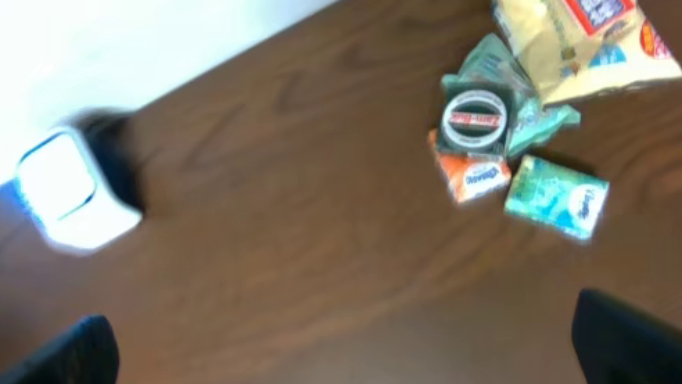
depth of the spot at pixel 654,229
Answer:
about 398 millimeters
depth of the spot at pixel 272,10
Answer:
about 509 millimeters
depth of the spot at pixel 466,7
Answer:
about 487 millimeters
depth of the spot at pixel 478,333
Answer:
about 418 millimeters
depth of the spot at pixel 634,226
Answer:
about 403 millimeters
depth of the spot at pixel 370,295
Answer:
about 450 millimeters
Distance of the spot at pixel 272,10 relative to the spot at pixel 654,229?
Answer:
about 443 millimeters
